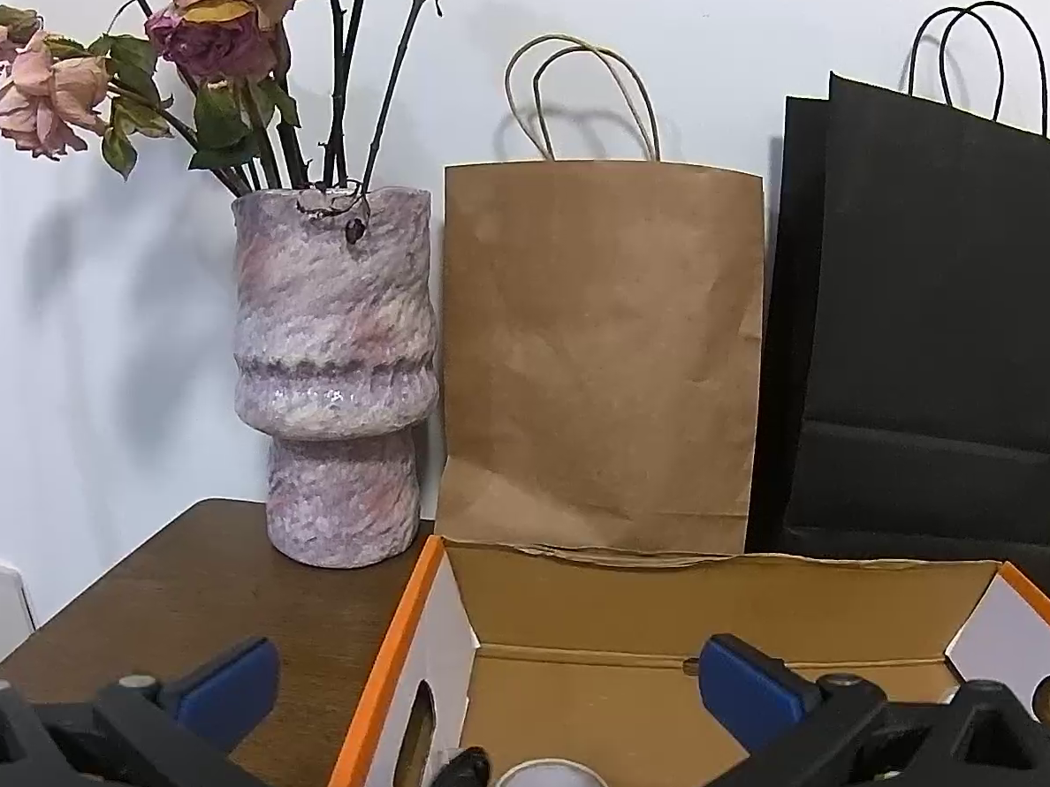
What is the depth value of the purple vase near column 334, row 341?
It's about 14.5 inches away.

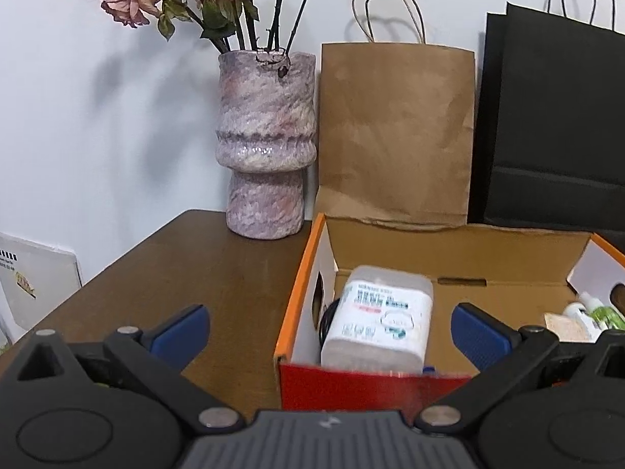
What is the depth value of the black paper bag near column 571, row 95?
It's about 15.2 inches away.

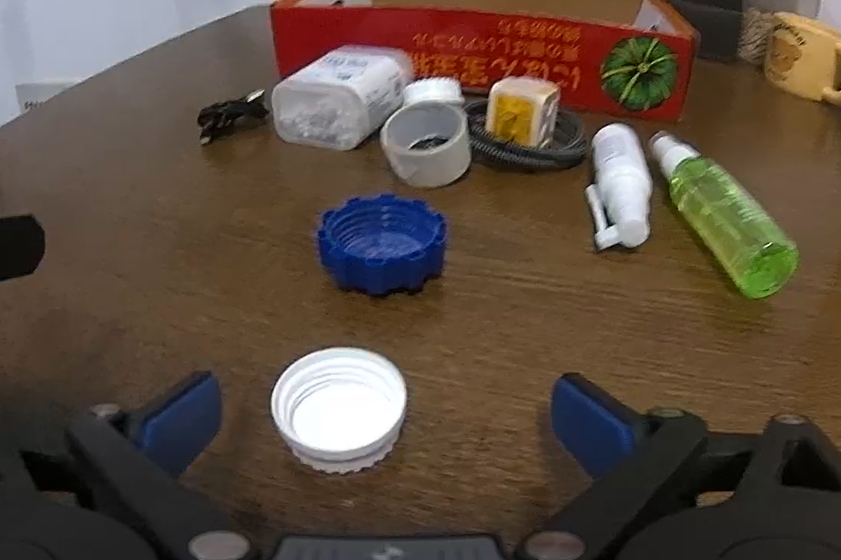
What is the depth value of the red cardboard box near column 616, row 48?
It's about 15.0 inches away.

